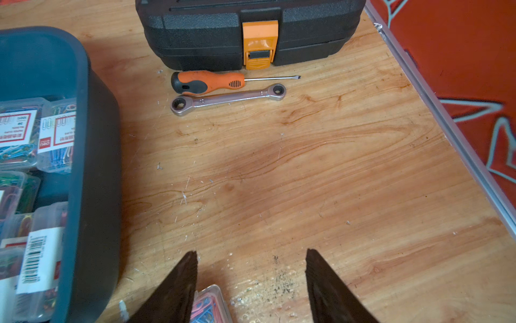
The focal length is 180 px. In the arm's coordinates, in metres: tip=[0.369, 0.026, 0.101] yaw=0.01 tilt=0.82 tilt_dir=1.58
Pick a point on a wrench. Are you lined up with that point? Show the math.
Wrench: at (227, 99)
Where the gripper would land, going straight down: (253, 247)
Offset right in the picture ≈ -0.033 m
Offset up in the picture ≈ 0.154 m
Picture right, in the arm's axes = (cos(yaw), sin(yaw)) = (cos(0.01), sin(0.01)) = (1.000, 0.010)
Picture up, in the arm's axes = (-sin(yaw), cos(yaw)) = (-0.010, 1.000)
Move = offset right * picture right + offset up * picture up = -0.033 * (1.000, 0.010) + 0.154 * (-0.010, 1.000) = (-0.035, 0.154) m
Goal = tip + move = (0.369, 0.026) + (-0.035, 0.154) = (0.334, 0.180) m
Length of the move = sqrt((-0.035)^2 + 0.154^2) = 0.158 m
Lined up (within 0.02 m)? 0.158 >= 0.02, so no
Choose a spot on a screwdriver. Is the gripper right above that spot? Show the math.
Screwdriver: at (207, 83)
Where the gripper would land, going straight down: (253, 247)
Offset right in the picture ≈ -0.054 m
Offset up in the picture ≈ 0.163 m
Picture right, in the arm's axes = (cos(yaw), sin(yaw)) = (cos(0.01), sin(0.01)) = (1.000, 0.010)
Picture up, in the arm's axes = (-sin(yaw), cos(yaw)) = (-0.010, 1.000)
Move = offset right * picture right + offset up * picture up = -0.054 * (1.000, 0.010) + 0.163 * (-0.010, 1.000) = (-0.056, 0.162) m
Goal = tip + move = (0.369, 0.026) + (-0.056, 0.162) = (0.313, 0.188) m
Length of the move = sqrt((-0.056)^2 + 0.162^2) = 0.171 m
Lined up (within 0.02 m)? 0.171 >= 0.02, so no
